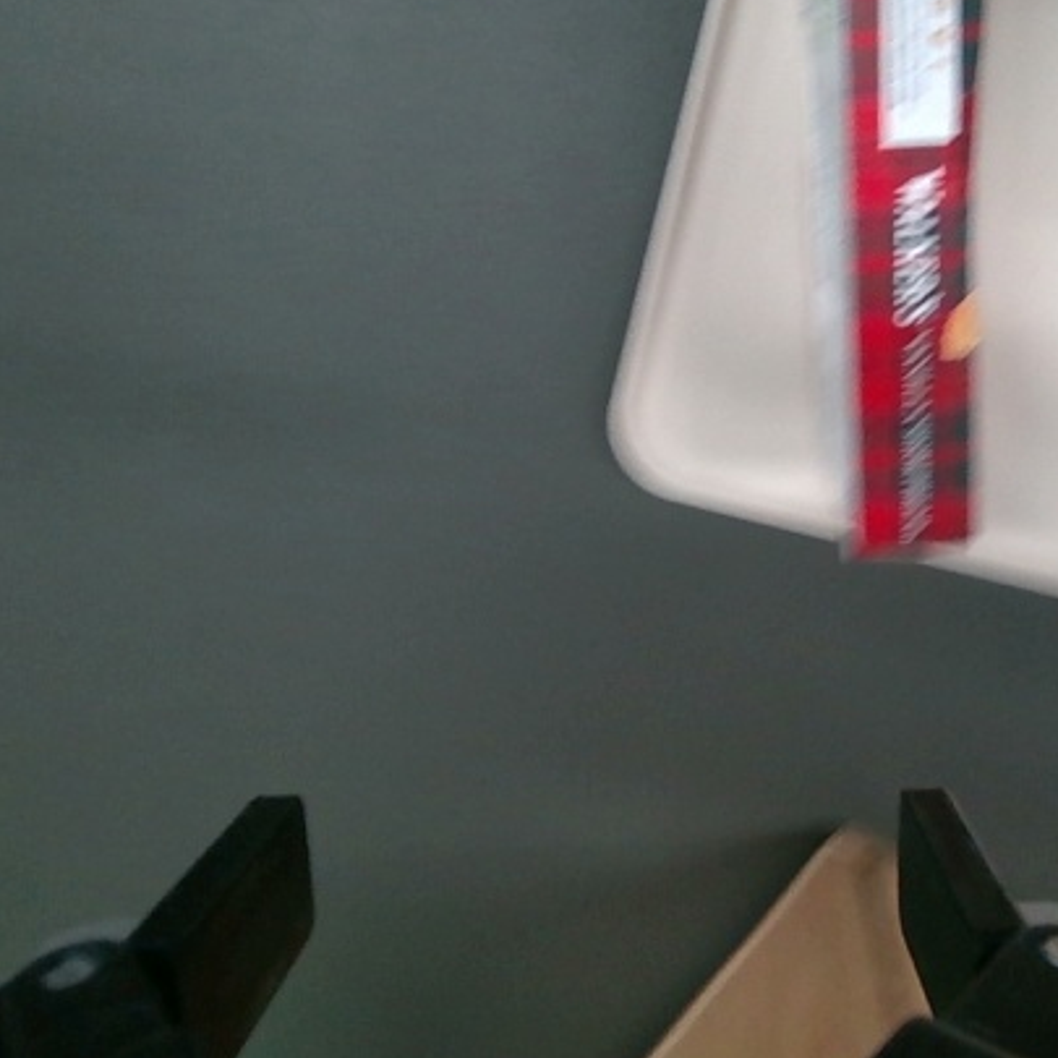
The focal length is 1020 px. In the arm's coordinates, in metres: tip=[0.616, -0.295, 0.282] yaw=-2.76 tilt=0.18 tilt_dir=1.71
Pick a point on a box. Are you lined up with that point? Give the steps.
Box: pixel (910, 199)
Where the gripper would land: (664, 384)
Gap right in the picture ≈ 0.077 m
Gap up in the picture ≈ 0.081 m
Picture right, in the arm's axes = (cos(yaw), sin(yaw)) = (cos(-2.76), sin(-2.76)) = (-0.928, -0.372)
Picture up, in the arm's axes = (-sin(yaw), cos(yaw)) = (0.372, -0.928)
Move = gap right × picture right + gap up × picture up = 0.077 × (-0.928, -0.372) + 0.081 × (0.372, -0.928) = (-0.041, -0.104) m
Target = tip + move = (0.616, -0.295) + (-0.041, -0.104) = (0.575, -0.399) m
Length of the move = √((-0.041)² + (-0.104)²) = 0.112 m
Lined up (within 0.02 m)? 0.112 ≥ 0.02, so no
